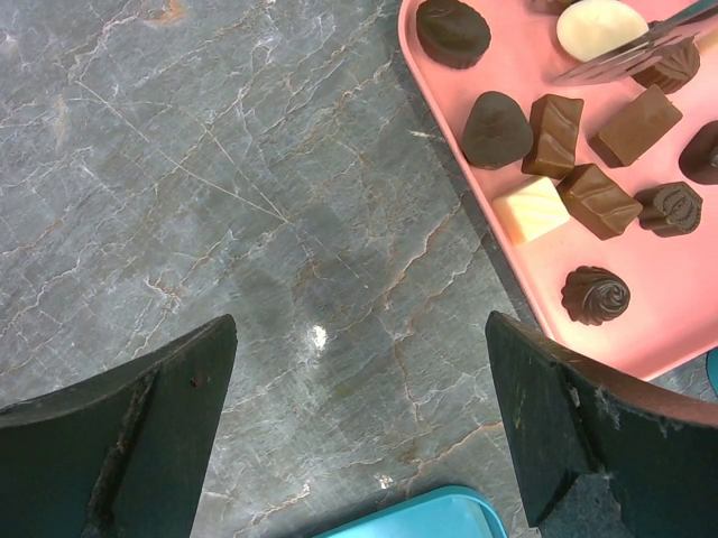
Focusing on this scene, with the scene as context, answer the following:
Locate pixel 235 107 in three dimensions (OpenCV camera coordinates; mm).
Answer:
(-65, -82, 218)

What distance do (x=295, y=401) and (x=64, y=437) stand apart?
16.1 centimetres

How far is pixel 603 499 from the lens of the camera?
7.8cm

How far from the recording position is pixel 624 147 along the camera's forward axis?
201mm

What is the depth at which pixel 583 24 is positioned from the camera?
0.21 metres

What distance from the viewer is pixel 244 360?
220 millimetres

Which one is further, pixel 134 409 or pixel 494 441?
pixel 494 441

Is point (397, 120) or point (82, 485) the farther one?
point (397, 120)

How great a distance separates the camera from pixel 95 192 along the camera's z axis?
0.718 ft

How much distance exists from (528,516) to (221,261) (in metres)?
0.17

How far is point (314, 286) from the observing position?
0.718 feet

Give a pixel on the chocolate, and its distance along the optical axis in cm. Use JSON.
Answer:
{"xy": [597, 201], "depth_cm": 20.0}

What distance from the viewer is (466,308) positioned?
219 mm

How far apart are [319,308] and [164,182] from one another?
0.10 m

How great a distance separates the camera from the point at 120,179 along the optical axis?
0.22 meters

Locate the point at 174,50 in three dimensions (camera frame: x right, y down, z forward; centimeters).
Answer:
(-9.6, -11.0, 21.8)

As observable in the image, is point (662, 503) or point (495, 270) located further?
point (495, 270)

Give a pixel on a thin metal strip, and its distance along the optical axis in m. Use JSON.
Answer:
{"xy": [628, 50], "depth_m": 0.186}

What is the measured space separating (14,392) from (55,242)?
0.260ft
